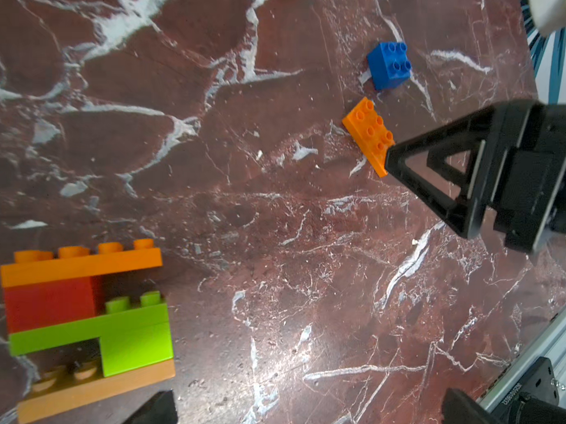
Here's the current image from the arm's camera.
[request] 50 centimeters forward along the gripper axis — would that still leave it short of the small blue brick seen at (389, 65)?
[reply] No
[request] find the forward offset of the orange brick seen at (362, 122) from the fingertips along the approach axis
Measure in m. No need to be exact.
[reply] ~0.23 meters
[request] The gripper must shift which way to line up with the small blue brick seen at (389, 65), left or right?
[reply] Right
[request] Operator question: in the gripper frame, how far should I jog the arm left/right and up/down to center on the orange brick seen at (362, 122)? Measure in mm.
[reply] 54 millimeters right / 67 millimeters up
